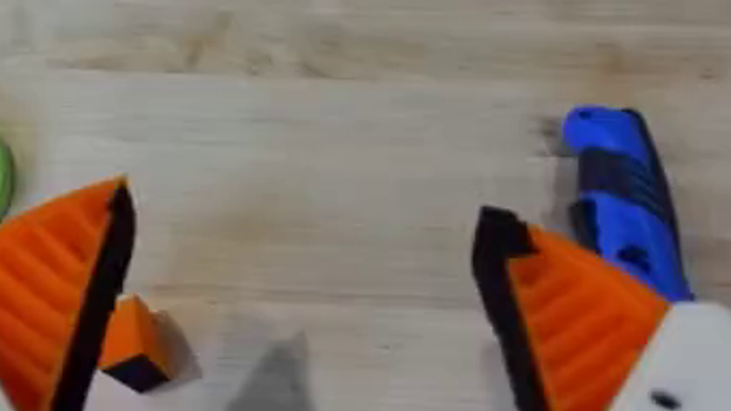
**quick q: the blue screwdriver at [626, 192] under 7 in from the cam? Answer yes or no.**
no

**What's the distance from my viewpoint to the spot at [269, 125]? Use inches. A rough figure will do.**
18 in

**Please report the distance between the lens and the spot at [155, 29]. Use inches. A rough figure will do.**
19 in

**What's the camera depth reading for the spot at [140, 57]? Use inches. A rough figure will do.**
18 in

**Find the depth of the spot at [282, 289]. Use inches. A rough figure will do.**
17 in

